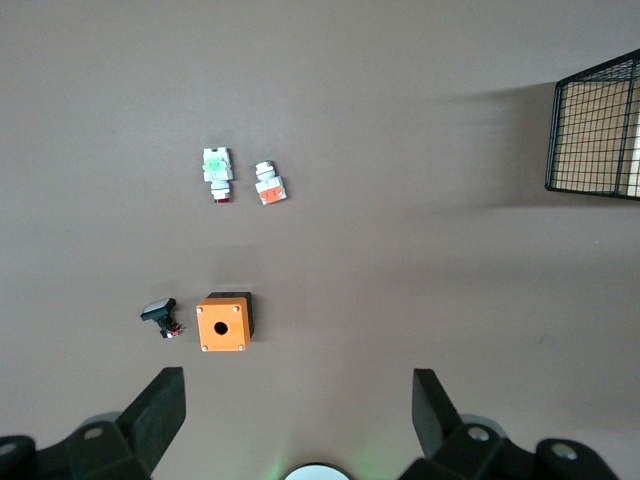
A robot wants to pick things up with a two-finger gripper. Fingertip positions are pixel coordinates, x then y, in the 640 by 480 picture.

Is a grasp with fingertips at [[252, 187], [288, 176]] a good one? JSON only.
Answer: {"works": true}

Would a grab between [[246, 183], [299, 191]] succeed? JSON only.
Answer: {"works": true}

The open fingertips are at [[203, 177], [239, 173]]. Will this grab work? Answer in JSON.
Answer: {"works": true}

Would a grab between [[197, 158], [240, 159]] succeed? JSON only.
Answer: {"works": true}

